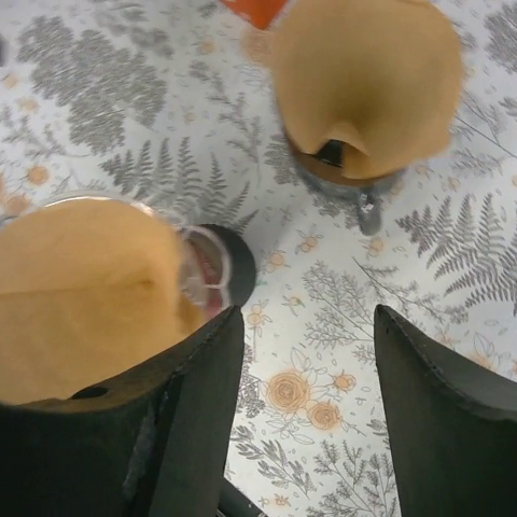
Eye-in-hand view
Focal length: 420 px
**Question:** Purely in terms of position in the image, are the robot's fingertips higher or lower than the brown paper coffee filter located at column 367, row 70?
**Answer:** lower

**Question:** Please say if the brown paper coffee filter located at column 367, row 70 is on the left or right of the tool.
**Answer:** right

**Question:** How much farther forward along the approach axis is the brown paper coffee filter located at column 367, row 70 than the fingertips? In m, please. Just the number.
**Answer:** 0.166

